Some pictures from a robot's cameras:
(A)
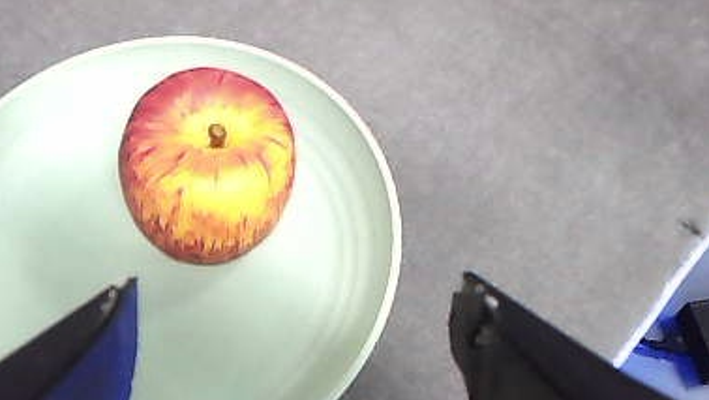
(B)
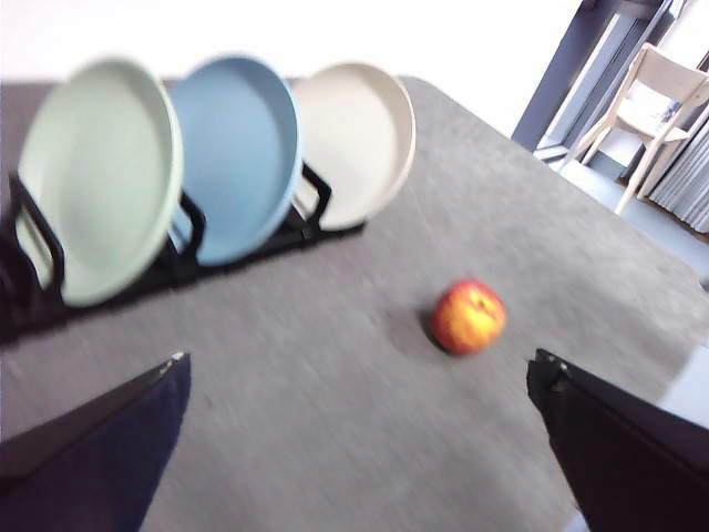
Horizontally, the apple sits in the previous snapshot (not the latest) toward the left.
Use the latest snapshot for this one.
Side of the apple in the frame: right.
